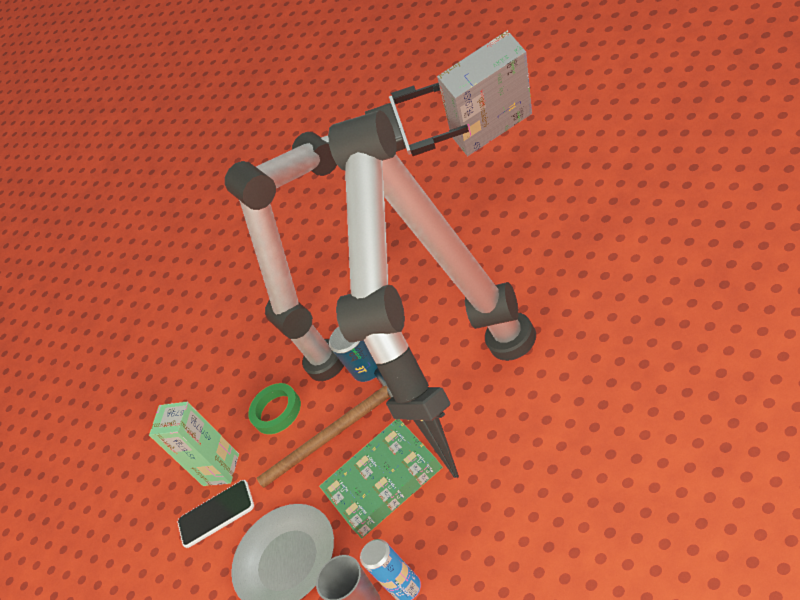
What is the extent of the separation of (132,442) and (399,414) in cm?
94.6

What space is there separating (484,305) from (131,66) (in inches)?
74.47

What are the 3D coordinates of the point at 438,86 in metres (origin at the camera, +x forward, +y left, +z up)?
(2.358, -0.076, 0.424)

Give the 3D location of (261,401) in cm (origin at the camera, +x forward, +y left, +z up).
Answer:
(243.6, 28.4, -20.8)

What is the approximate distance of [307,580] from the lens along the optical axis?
6.945ft

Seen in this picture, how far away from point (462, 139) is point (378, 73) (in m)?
0.715

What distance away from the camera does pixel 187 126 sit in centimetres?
324.9

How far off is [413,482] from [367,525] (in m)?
0.112

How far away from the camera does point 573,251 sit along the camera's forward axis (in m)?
2.347

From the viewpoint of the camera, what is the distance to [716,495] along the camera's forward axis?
1.888m

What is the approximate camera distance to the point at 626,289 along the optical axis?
222.9 cm

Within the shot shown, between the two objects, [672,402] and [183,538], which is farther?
[183,538]

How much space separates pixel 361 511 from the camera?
2126mm

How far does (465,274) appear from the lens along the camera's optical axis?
2.052 metres

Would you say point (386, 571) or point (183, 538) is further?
point (183, 538)

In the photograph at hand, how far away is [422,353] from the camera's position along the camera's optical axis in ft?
7.712

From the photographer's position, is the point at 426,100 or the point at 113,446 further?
the point at 426,100
